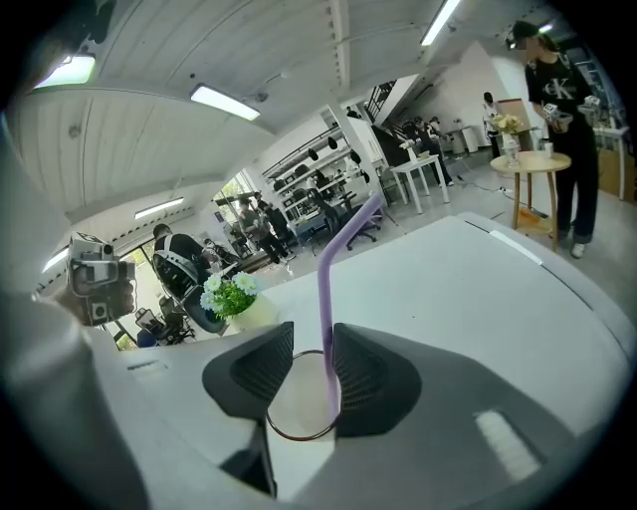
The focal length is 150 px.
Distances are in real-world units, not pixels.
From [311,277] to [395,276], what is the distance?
26.4 cm

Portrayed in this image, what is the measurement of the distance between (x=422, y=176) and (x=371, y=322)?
125.82 inches

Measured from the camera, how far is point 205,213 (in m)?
4.46

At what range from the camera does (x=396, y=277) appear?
29.3cm

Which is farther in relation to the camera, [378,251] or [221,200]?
[221,200]

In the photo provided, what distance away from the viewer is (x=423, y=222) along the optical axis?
179.2 centimetres

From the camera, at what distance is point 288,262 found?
3.28 m

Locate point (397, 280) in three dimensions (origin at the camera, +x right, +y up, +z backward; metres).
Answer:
(0.167, -0.057, -0.285)

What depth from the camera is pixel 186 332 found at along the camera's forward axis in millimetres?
2470

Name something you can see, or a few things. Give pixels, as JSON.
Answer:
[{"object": "cup", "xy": [298, 404]}, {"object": "purple straw", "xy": [325, 298]}]

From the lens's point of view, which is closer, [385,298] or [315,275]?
[385,298]

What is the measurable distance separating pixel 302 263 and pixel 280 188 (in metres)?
1.79

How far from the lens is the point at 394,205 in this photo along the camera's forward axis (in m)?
2.86

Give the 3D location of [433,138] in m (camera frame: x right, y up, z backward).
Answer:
(2.283, 2.206, -2.081)

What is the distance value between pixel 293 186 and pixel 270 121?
1545mm

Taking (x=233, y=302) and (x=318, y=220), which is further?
(x=318, y=220)

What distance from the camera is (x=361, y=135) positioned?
4.02 m

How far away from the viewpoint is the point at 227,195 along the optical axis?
451.5cm
